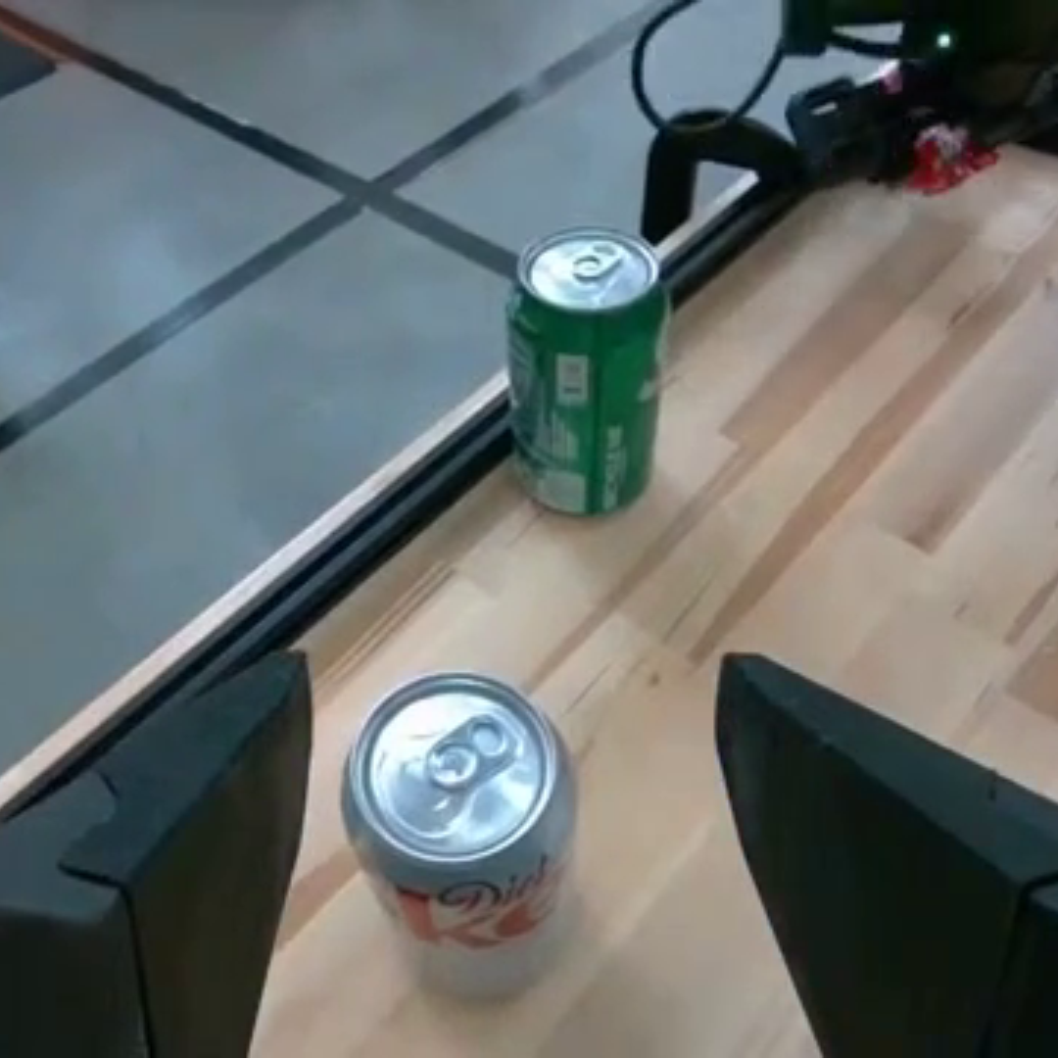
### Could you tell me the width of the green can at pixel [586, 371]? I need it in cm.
6

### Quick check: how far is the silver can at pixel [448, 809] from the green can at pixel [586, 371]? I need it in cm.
19

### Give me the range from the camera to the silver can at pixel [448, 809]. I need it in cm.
24

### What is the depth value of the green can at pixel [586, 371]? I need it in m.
0.37

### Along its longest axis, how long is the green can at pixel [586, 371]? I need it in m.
0.13

